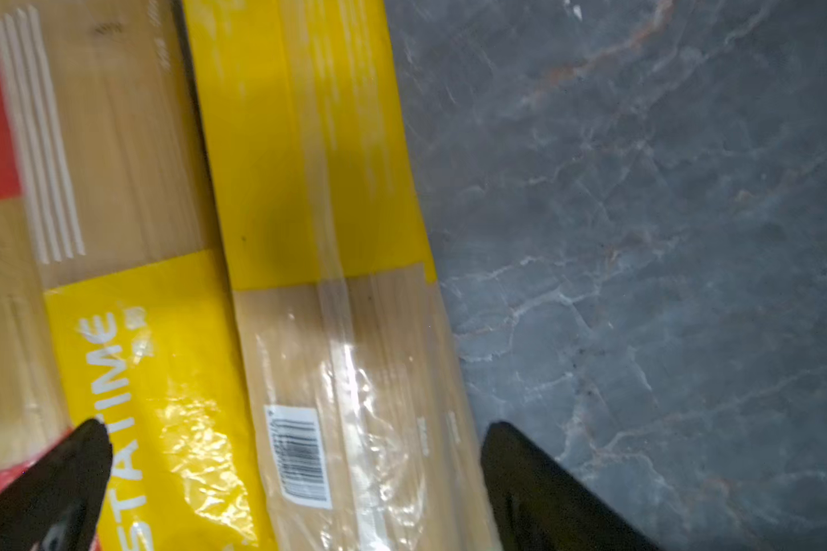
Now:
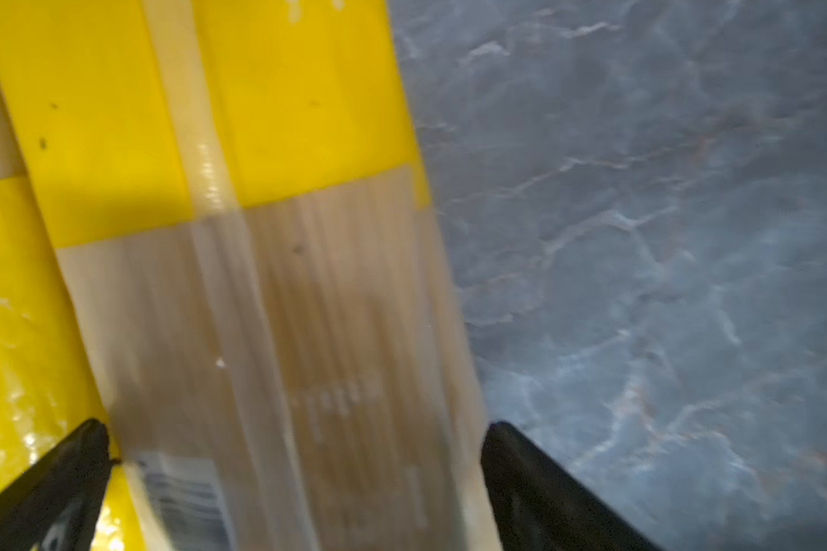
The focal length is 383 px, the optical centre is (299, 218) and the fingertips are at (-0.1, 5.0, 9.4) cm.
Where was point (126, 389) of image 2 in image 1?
[265, 368]
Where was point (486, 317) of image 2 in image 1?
[475, 356]
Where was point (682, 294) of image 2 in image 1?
[608, 350]
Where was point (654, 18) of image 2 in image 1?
[575, 176]
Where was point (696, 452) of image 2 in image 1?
[628, 468]
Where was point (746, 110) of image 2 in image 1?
[640, 234]
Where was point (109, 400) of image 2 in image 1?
[252, 374]
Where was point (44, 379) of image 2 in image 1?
[211, 364]
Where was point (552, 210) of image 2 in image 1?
[517, 288]
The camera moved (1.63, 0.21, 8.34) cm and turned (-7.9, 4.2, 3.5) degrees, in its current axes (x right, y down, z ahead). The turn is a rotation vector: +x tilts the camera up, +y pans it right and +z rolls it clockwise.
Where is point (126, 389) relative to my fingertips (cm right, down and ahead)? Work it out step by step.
Same point in image 1: (265, 368)
Lens distortion: small
With the camera's turn undone = (265, 368) rotated by (7.9, -4.2, -3.5) degrees = (246, 313)
Disparity in x = 246 - 126 = 120 px
Pixels from centre = 246 - 299 = -53 px
Depth = (focal length · move right - pixels from centre · move ahead) / disparity = (383 · 1.63 - (-53) · 8.34) / 120 = (624.29 - (-442.02)) / 120 = 1066.31 / 120 = 8.9 cm
Right of the camera ≈ -4.0 cm
Down from the camera ≈ 3.7 cm
From the fingertips = (right, down, depth) - fingertips = (-4.0, 3.7, 8.9) - (-0.1, 5.0, 9.4) = (-3.9, -1.3, -0.5) cm
Between the fingers? maybe
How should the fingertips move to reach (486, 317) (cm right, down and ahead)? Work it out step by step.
Same point in image 1: (475, 356)
Lens distortion: small
With the camera's turn undone = (475, 356) rotated by (7.9, -4.2, -3.5) degrees = (442, 286)
Disparity in x = 442 - 486 = -44 px
Pixels from centre = 442 - 299 = 143 px
Depth = (focal length · move right - pixels from centre · move ahead) / disparity = (383 · 1.63 - 143 · 8.34) / (-44) = (624.29 - 1192.62) / (-44) = -568.33 / (-44) = 12.9 cm
Right of the camera ≈ 6.3 cm
Down from the camera ≈ 3.1 cm
From the fingertips = (right, down, depth) - fingertips = (6.3, 3.1, 12.9) - (-0.1, 5.0, 9.4) = (6.4, -1.9, 3.5) cm
Between the fingers? no
